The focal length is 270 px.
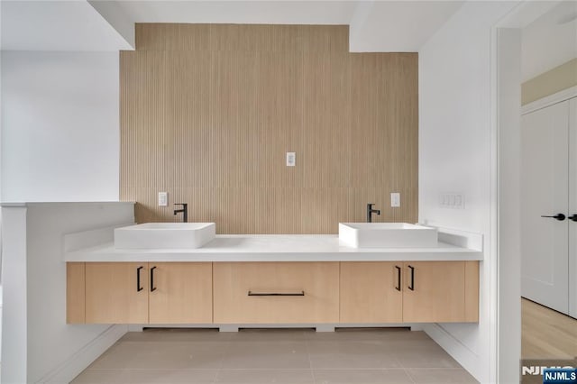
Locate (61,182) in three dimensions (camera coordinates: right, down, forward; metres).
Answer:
(-1.84, -0.08, 2.18)

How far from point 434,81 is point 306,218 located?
4.70ft

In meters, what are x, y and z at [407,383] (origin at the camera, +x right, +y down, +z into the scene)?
(0.69, 1.11, 1.55)

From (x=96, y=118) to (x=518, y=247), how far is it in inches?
120

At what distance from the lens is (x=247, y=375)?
63.9 inches

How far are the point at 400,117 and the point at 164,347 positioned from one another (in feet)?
8.29

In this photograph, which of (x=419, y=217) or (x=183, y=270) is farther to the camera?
(x=419, y=217)

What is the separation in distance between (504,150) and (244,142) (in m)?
1.71

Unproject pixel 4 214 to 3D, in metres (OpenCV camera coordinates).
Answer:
(-1.32, 0.11, 1.25)

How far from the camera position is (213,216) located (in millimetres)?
2195

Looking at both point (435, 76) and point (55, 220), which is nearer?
point (55, 220)

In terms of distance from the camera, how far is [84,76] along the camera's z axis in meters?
2.18

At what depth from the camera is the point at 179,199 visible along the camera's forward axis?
7.20ft

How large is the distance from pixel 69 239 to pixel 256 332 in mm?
1424

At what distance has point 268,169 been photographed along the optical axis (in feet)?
7.23

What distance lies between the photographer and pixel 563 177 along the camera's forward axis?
101 inches

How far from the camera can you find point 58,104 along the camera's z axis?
7.13 ft

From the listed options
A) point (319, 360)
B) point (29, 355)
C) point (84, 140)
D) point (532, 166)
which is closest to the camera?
point (29, 355)

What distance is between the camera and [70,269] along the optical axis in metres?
1.45

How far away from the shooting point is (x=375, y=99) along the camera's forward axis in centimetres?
222

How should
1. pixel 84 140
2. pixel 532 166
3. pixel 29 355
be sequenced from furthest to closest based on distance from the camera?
pixel 532 166
pixel 84 140
pixel 29 355

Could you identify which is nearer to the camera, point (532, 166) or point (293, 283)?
point (293, 283)

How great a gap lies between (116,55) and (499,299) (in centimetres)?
314
